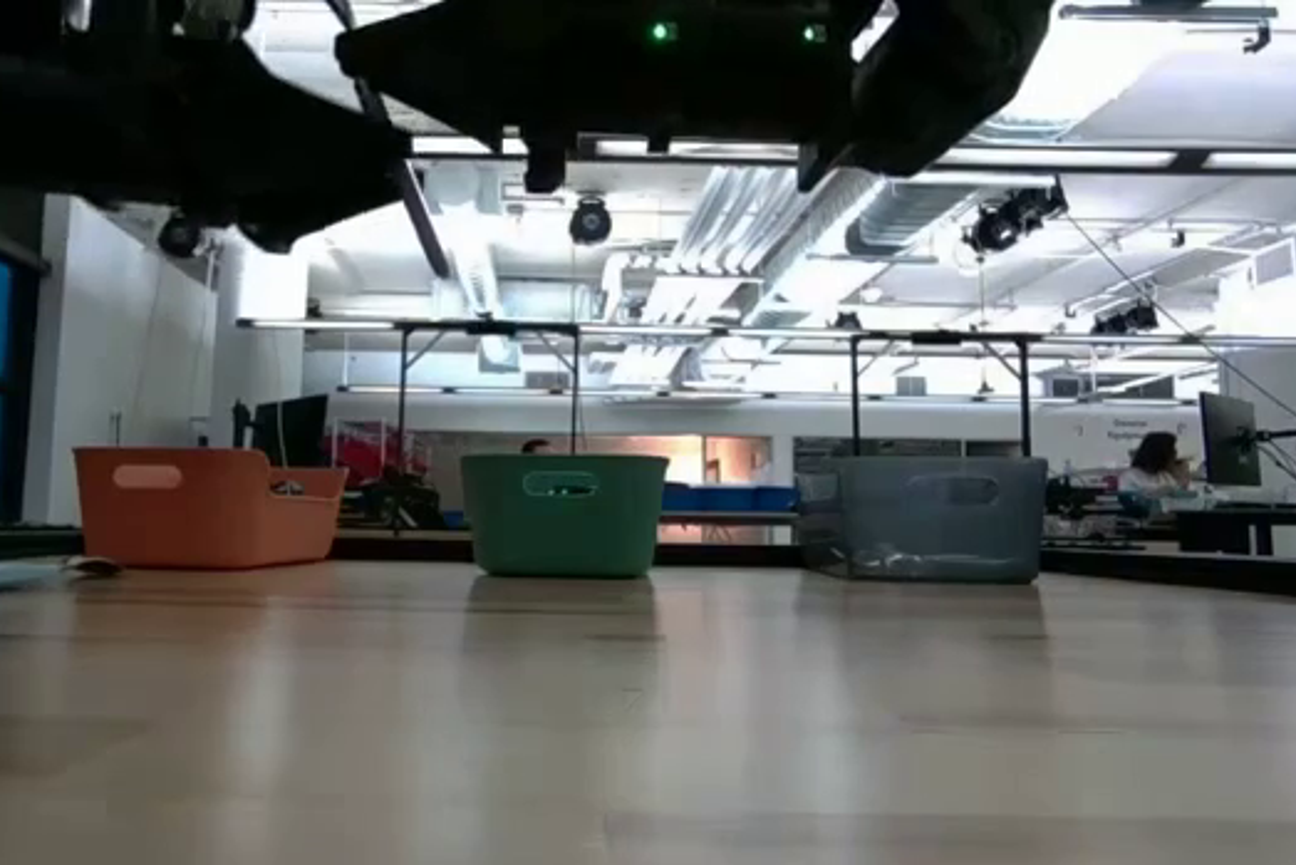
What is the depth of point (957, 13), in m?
0.306
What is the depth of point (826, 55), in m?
0.317
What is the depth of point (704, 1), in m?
0.322
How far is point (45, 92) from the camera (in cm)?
31.9
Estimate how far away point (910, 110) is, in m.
0.325
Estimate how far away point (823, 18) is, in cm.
31.9
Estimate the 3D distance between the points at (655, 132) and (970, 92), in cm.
12.5
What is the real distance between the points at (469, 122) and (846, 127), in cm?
15.8
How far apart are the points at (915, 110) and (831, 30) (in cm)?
4.6
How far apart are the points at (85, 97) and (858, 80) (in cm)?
29.8
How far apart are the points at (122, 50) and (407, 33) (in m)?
0.122
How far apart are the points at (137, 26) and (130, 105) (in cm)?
2.5
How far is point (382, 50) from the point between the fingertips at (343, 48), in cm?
2.3
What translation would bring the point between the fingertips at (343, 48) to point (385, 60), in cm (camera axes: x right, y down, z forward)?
2.0, 1.1, -1.1
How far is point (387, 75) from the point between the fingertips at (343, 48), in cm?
2.7
